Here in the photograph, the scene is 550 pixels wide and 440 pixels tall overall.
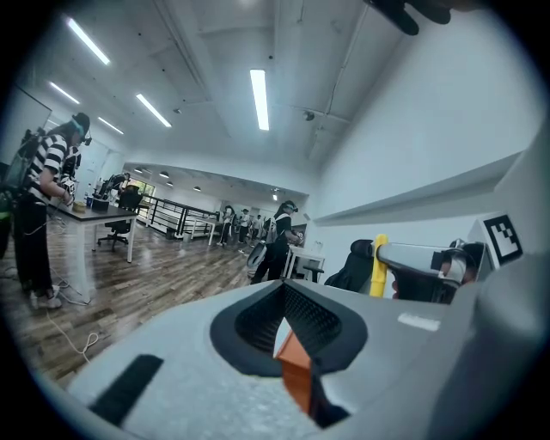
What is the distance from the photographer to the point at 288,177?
11.143 feet

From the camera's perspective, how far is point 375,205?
1.081 m

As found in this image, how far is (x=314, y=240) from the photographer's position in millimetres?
3081

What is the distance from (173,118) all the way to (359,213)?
514.1cm

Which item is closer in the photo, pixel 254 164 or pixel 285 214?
pixel 285 214

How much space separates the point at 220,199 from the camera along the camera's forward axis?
4.777 meters

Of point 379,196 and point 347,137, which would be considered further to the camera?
point 347,137

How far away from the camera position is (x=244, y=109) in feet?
7.416

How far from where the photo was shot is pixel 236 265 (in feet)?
8.819

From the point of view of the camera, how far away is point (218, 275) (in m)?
2.011

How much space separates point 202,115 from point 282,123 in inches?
84.38

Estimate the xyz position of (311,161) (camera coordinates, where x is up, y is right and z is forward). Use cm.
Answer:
(162.1, 94.2, 343.3)

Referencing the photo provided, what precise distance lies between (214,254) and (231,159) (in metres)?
2.648

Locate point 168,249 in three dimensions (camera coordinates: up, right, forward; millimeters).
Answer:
(-658, -2314, 2215)

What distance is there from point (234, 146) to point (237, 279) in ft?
11.543

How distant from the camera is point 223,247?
12.472 ft
